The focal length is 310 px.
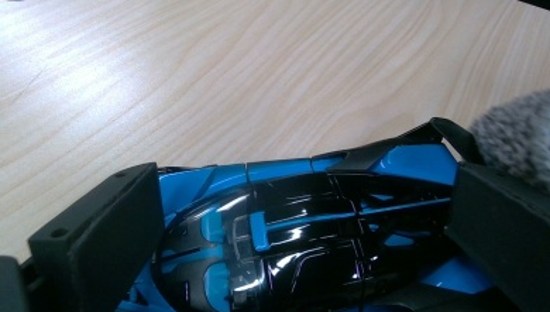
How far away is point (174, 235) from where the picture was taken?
3.38 inches

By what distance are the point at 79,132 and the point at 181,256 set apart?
10.2 centimetres

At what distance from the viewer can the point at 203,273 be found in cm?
8.8

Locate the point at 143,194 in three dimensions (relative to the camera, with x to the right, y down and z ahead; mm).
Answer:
(-33, 10, 77)

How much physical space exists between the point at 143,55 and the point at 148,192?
0.441 ft

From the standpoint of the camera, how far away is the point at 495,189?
7.1 centimetres

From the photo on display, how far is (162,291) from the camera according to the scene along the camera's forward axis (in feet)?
0.27

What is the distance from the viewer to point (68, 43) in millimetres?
188

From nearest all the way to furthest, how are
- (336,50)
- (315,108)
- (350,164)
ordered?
1. (350,164)
2. (315,108)
3. (336,50)

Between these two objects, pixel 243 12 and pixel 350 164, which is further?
pixel 243 12

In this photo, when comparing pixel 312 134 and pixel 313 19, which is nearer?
pixel 312 134

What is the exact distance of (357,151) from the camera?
115 millimetres

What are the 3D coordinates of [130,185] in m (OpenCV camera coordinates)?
(-0.035, 0.007, 0.074)

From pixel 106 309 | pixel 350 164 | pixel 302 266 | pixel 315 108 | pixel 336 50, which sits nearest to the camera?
pixel 106 309

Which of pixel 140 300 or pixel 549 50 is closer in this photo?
pixel 140 300

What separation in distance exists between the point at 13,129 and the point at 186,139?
83 millimetres

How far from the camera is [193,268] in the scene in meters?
0.09

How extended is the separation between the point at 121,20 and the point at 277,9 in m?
0.11

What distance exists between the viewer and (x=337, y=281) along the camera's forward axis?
0.274 feet

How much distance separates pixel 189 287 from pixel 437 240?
70 millimetres

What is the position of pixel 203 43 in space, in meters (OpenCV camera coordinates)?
(-0.046, -0.072, 0.196)

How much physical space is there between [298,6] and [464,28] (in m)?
0.12

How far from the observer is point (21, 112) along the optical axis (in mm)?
153
